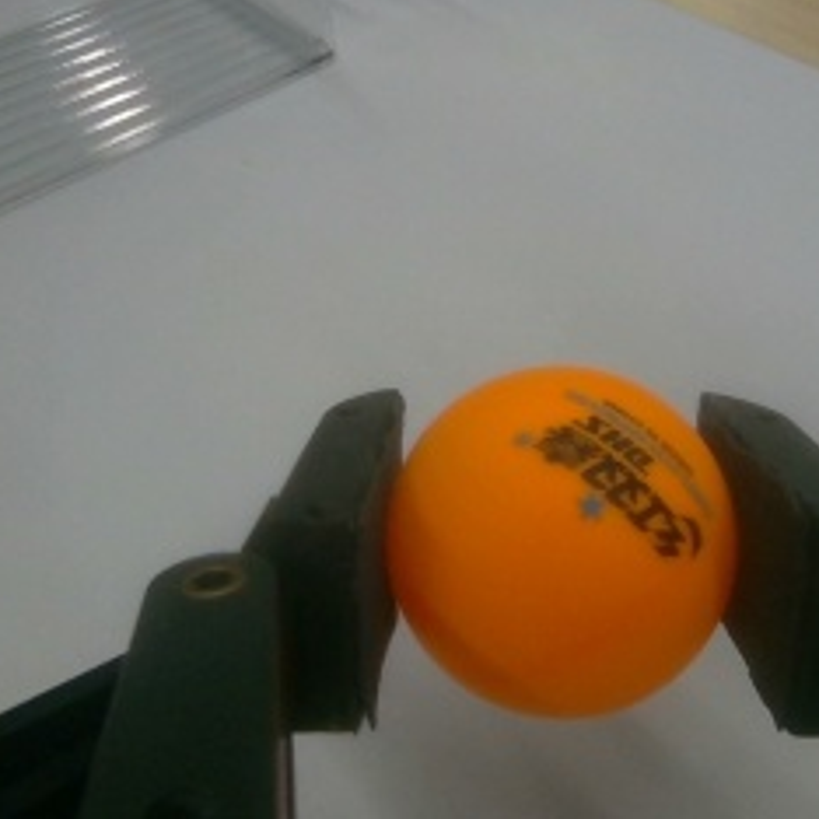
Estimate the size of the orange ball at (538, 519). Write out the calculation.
Real size ≈ 3.4 cm
Edges: (438, 419), (685, 666)
Apparent size = √((685 − 438)² + (666 − 419)²) = 349 px
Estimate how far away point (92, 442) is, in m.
0.168
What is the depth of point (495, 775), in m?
0.127
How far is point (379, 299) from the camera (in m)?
0.194
